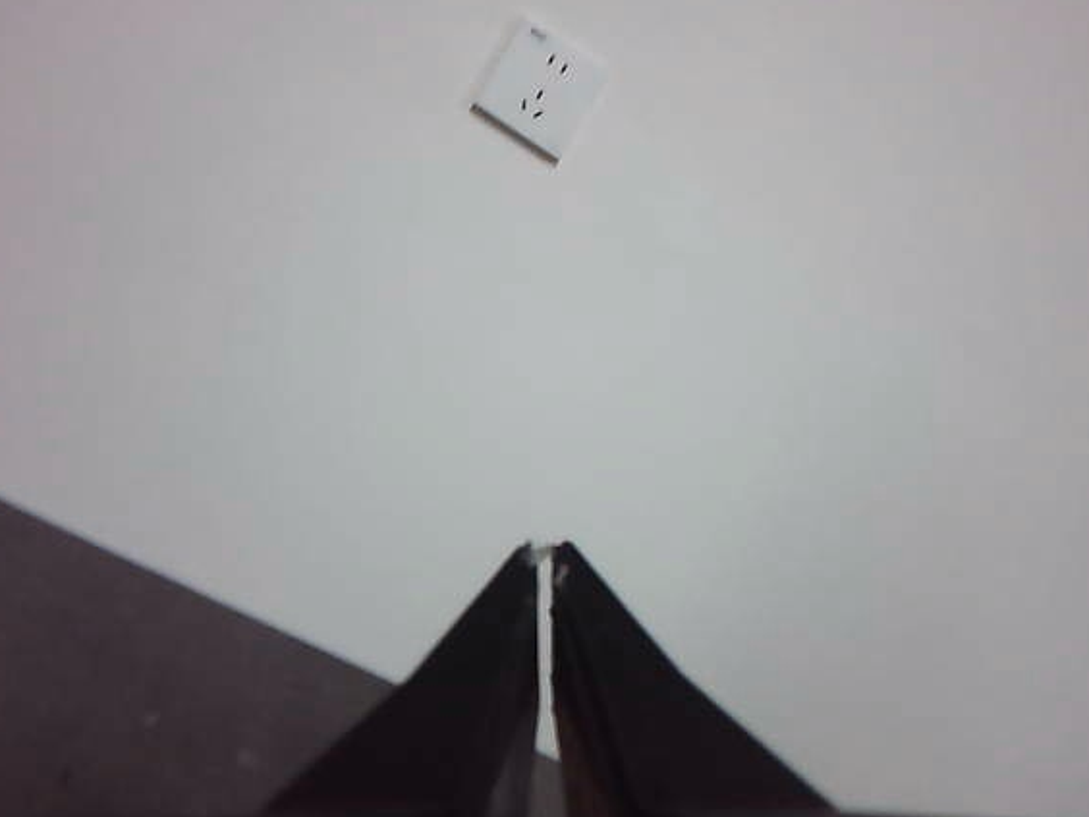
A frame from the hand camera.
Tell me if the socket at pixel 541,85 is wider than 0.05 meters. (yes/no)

Yes

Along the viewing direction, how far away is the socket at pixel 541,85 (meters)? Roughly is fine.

0.73

